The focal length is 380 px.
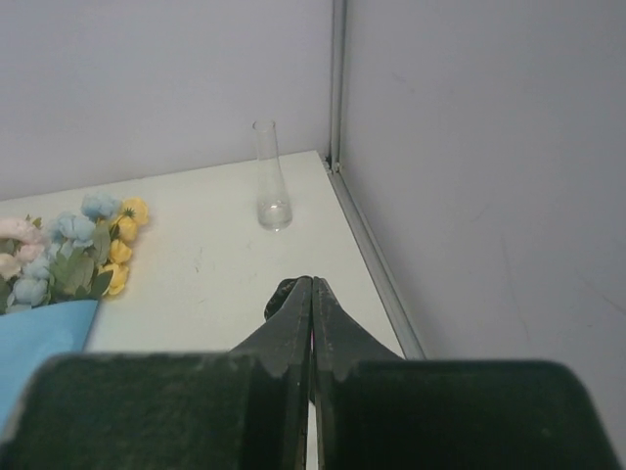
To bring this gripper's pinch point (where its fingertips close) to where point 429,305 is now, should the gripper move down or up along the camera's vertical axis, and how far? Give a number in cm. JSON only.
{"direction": "down", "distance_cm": 7.9}

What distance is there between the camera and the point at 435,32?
0.435m

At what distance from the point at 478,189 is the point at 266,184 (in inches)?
14.70

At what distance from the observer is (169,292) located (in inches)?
25.18

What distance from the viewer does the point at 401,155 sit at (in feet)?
1.890

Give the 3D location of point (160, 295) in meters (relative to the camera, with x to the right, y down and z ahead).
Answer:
(-0.256, 0.091, 0.635)

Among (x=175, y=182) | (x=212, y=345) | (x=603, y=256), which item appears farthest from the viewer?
(x=175, y=182)

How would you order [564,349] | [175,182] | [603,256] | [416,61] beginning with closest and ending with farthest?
[603,256]
[564,349]
[416,61]
[175,182]

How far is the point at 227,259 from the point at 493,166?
1.522ft

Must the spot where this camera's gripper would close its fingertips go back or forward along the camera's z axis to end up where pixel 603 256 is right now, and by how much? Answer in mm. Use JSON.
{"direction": "forward", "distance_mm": 131}

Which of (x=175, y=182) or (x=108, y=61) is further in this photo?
(x=175, y=182)

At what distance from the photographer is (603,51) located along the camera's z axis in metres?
0.254

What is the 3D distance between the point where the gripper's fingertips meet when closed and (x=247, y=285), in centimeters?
51.3

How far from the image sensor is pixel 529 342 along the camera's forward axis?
1.223 feet

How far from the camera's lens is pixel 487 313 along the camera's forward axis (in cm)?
43.2

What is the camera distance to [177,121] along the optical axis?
2.501 ft

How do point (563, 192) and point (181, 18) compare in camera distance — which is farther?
point (181, 18)

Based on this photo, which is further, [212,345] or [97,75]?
[97,75]

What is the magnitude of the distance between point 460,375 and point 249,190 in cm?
79.2

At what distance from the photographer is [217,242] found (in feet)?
2.331

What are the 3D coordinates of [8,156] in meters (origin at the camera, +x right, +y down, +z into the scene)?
(-0.587, -0.161, 0.725)

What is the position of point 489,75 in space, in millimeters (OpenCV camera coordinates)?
(168, -157, 362)

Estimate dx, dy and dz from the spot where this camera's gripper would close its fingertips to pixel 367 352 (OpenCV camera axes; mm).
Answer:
(12, 6, -71)

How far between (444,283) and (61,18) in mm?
708

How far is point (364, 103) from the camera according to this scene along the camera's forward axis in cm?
68.5

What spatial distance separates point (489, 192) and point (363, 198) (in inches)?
15.59

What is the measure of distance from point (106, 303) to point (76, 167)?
0.329 meters
